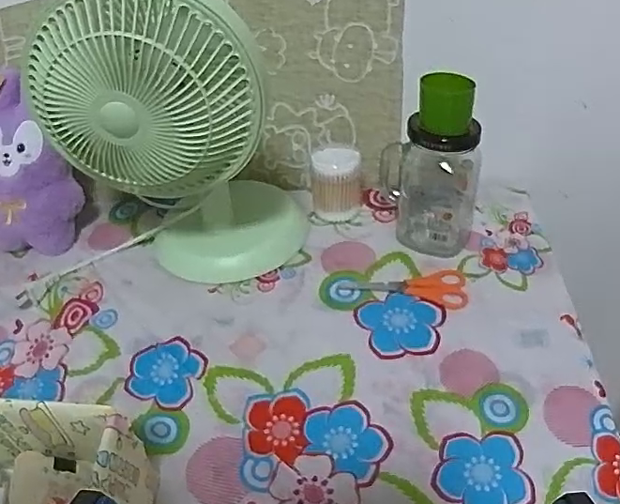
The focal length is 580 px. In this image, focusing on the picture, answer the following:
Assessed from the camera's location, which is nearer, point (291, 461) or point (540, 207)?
point (291, 461)

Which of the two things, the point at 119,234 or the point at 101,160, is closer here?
the point at 101,160

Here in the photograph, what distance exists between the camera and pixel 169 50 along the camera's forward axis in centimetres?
39.5

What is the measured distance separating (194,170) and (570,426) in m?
0.38

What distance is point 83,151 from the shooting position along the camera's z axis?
474 millimetres

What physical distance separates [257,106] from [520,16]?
0.34 m

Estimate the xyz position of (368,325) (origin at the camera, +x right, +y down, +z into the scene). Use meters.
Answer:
(0.054, 0.068, 0.533)

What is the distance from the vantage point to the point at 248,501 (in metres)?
0.40

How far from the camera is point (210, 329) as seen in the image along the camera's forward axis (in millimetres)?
540

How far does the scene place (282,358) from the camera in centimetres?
50.6

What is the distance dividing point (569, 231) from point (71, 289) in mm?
649

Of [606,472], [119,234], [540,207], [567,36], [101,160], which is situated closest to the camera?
[606,472]

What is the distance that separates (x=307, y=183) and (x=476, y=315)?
293 mm

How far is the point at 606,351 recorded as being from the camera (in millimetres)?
906

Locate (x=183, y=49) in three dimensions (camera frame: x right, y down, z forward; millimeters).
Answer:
(-92, -150, 399)

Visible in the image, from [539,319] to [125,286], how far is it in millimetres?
428

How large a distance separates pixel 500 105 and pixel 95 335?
52.0cm

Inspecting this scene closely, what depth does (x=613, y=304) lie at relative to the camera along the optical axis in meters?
0.84

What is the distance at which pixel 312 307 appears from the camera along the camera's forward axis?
21.87 inches

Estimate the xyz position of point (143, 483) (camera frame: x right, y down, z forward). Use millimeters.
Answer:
(-120, 162, 376)

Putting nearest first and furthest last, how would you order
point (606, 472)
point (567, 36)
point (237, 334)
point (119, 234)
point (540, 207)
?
point (606, 472)
point (237, 334)
point (567, 36)
point (119, 234)
point (540, 207)

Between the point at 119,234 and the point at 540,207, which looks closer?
the point at 119,234

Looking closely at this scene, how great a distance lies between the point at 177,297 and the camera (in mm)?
580
